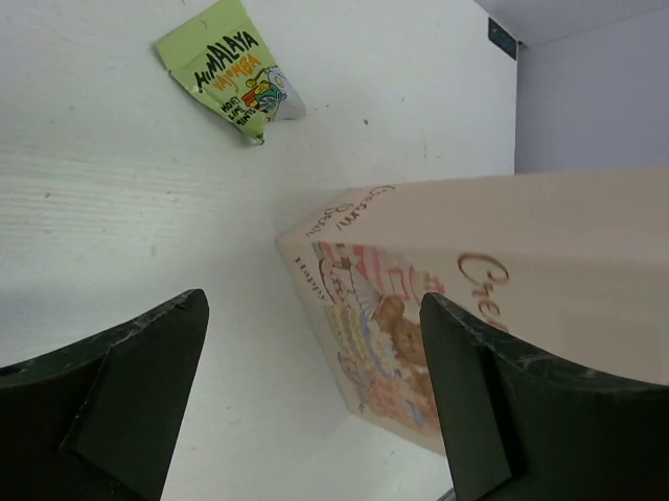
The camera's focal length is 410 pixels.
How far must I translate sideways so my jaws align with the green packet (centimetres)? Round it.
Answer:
left by 8 centimetres
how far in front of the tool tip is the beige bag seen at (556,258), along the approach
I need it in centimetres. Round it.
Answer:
4 centimetres
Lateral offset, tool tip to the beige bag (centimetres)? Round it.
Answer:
right by 11 centimetres
